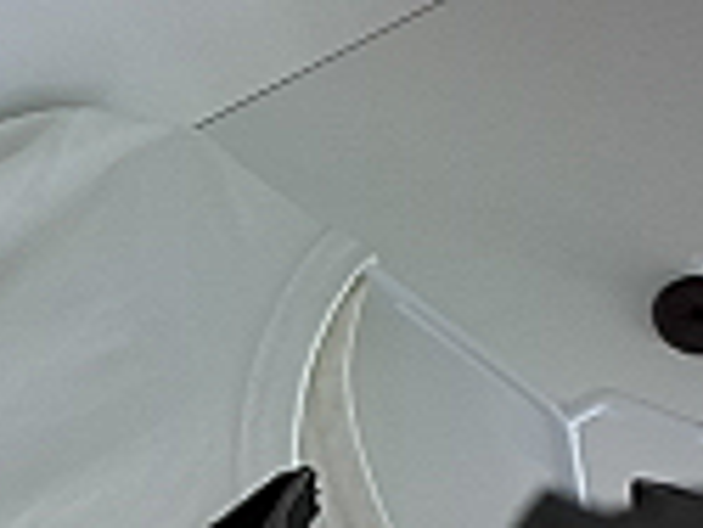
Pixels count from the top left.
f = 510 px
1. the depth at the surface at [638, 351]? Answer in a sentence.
I'd estimate 10.5 inches.
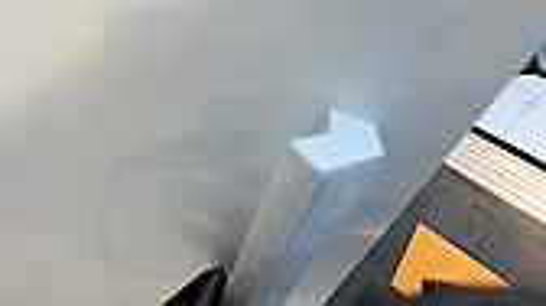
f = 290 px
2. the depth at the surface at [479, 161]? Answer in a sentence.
I'd estimate 111.0 inches.
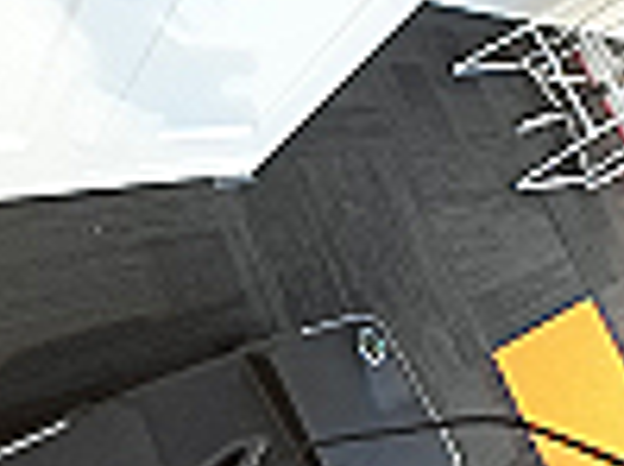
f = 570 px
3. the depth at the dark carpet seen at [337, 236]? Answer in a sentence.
I'd estimate 52.9 inches.
